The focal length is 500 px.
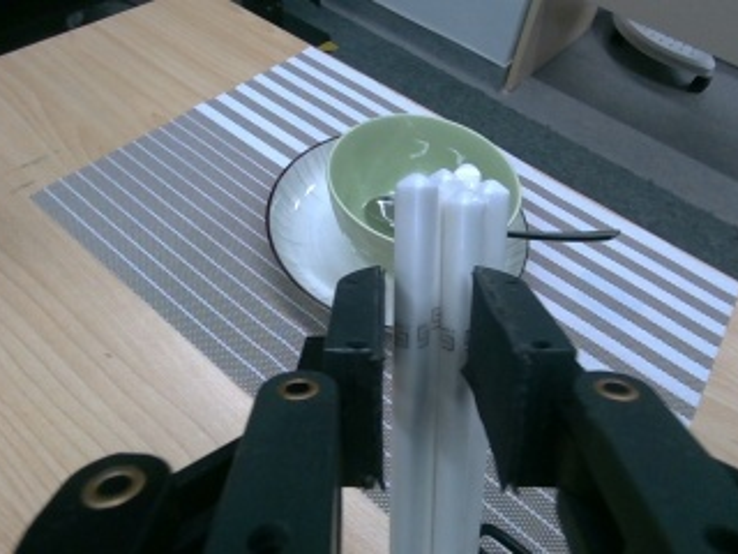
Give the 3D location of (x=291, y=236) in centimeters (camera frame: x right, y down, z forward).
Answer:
(-5.3, -2.8, 34.7)

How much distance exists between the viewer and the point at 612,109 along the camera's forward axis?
1522 mm

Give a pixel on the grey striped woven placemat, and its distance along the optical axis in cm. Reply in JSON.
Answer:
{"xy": [183, 197], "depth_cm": 38.2}

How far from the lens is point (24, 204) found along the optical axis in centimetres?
36.7

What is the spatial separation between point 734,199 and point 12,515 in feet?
5.343

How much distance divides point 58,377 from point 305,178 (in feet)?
0.665

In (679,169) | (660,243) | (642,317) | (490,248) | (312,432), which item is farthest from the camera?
(679,169)

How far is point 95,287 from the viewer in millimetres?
330

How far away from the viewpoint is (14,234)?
0.351m

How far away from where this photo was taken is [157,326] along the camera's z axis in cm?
31.7

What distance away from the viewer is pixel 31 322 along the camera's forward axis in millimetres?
312

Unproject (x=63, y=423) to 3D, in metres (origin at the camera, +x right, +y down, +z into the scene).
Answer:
(-0.167, 0.080, 0.277)

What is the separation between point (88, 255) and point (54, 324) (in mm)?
55

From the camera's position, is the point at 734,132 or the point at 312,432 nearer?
the point at 312,432

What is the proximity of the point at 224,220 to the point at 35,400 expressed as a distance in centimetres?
16.2

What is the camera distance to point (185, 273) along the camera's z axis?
0.341 m

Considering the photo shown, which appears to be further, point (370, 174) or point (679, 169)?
point (679, 169)

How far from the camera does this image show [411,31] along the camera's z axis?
5.353 ft

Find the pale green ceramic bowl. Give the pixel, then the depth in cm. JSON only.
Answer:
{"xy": [363, 165], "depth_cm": 34.7}
